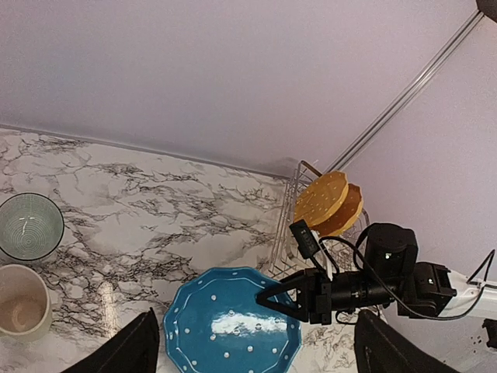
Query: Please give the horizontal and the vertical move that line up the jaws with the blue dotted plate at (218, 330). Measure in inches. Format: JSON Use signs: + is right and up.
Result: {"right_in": -2.0, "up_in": -8.9}
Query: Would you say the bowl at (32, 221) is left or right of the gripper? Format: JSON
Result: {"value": "left"}
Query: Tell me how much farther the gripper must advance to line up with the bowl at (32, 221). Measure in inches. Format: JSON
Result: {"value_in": 8.2}
